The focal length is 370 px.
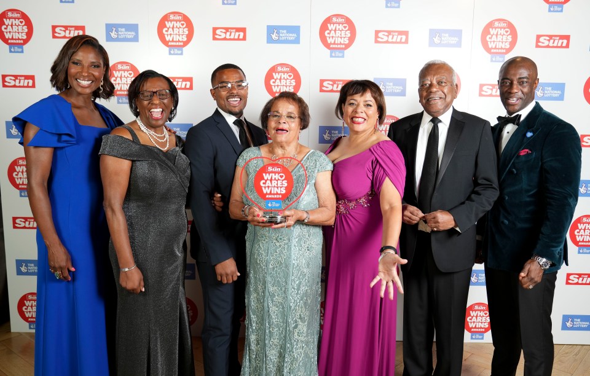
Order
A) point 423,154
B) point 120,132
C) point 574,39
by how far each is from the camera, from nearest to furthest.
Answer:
point 120,132 → point 423,154 → point 574,39

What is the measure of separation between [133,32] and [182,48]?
1.32 feet

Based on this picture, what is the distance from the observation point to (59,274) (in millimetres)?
1780

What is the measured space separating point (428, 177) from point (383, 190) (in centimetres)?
36

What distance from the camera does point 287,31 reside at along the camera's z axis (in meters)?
2.83

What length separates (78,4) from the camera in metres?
2.83

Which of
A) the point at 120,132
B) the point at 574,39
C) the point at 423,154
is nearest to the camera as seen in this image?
the point at 120,132

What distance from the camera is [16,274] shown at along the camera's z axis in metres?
3.07

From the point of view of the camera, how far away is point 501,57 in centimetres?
284

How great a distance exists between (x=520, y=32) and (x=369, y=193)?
2.07 meters

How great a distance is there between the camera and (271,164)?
1.60 meters

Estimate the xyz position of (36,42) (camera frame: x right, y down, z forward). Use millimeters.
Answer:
(-2027, -1145, 2871)

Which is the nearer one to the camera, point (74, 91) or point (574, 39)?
point (74, 91)

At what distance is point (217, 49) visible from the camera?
2.85m

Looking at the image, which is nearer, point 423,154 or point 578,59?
point 423,154

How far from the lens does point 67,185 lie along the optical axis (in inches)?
71.0

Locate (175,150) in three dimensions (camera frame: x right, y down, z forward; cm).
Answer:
(-60, -19, 183)

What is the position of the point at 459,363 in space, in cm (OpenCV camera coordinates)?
(91, 97, 203)

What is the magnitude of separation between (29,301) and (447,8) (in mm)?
4151

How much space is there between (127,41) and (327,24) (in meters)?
1.57

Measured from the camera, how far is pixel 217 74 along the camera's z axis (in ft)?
6.87

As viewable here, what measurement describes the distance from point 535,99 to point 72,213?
3254 mm

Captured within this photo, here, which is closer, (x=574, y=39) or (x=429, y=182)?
(x=429, y=182)
